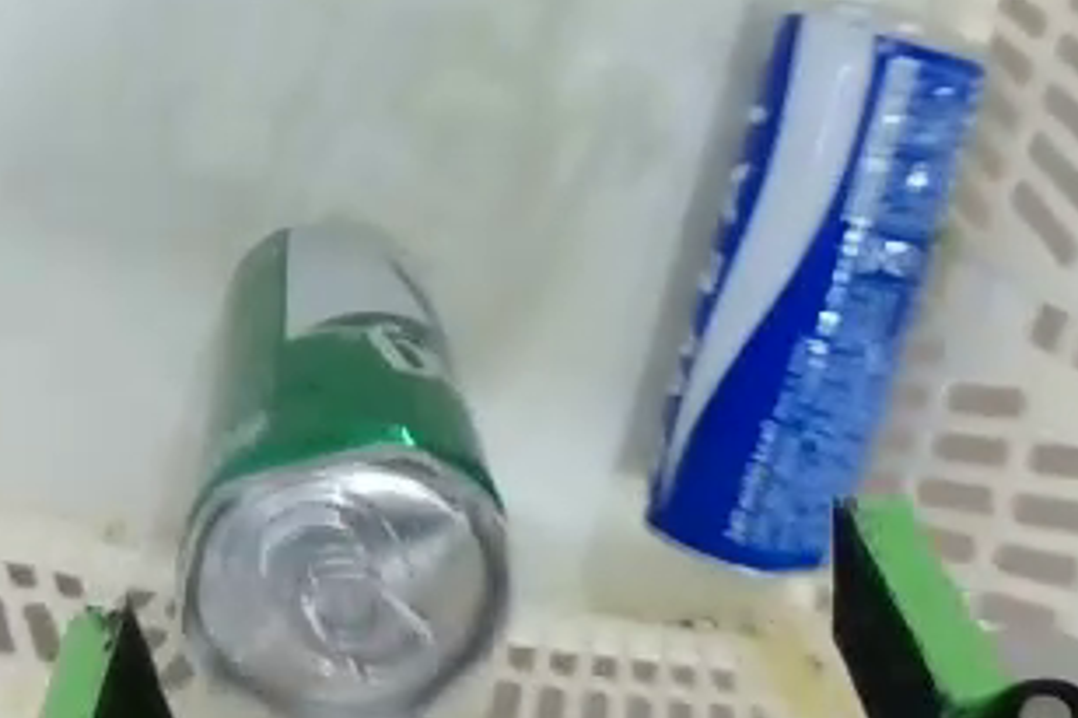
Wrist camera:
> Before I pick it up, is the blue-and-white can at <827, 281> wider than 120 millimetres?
no
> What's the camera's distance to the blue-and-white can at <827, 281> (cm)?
27.8 centimetres
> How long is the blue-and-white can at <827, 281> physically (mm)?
130 millimetres
